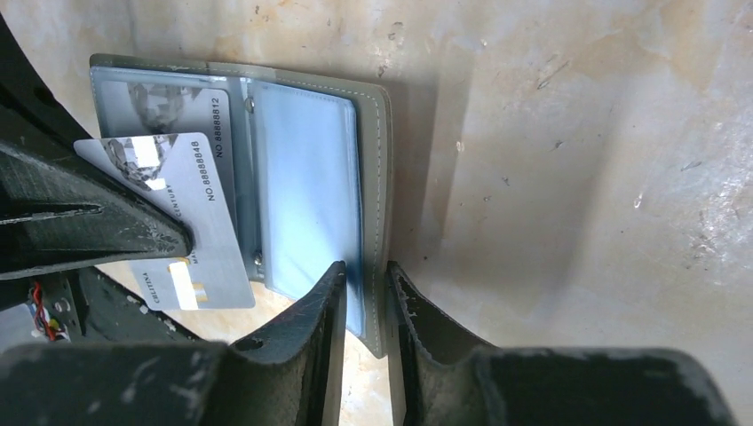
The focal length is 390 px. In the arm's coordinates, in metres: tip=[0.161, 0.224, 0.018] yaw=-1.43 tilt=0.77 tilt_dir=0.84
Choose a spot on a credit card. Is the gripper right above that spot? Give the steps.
Credit card: at (161, 164)
Going straight down, the gripper lands at: (366, 268)
Gap right in the picture ~ -0.077 m
Gap up in the picture ~ 0.038 m
Picture right, in the arm's axes = (cos(yaw), sin(yaw)) = (cos(-1.43), sin(-1.43)) = (0.140, -0.990)
Picture up, in the arm's axes = (-sin(yaw), cos(yaw)) = (0.990, 0.140)
Move = gap right * picture right + gap up * picture up = -0.077 * (0.140, -0.990) + 0.038 * (0.990, 0.140) = (0.027, 0.082) m
Target = tip + move = (0.161, 0.224) + (0.027, 0.082) = (0.188, 0.306) m
Distance to move = sqrt(0.027**2 + 0.082**2) = 0.086 m
Lined up (within 0.02 m)? 0.086 >= 0.02, so no
